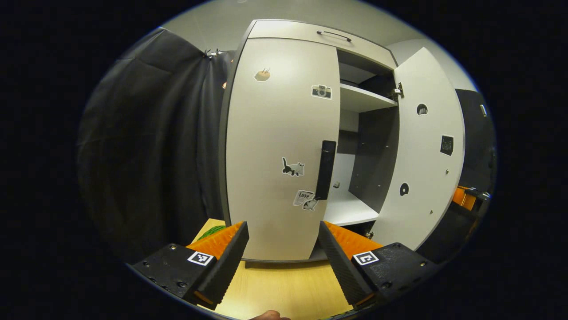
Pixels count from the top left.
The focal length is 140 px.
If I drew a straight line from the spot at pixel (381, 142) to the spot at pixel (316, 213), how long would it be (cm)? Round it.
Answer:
38
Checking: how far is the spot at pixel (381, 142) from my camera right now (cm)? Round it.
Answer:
44
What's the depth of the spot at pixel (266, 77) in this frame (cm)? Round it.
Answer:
27
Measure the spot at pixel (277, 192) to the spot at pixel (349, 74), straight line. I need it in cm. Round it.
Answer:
61
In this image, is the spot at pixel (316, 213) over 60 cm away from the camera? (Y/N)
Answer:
N
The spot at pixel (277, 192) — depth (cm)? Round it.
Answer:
32
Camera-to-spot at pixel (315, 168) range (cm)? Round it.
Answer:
32
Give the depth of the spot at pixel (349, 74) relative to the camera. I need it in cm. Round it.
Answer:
45
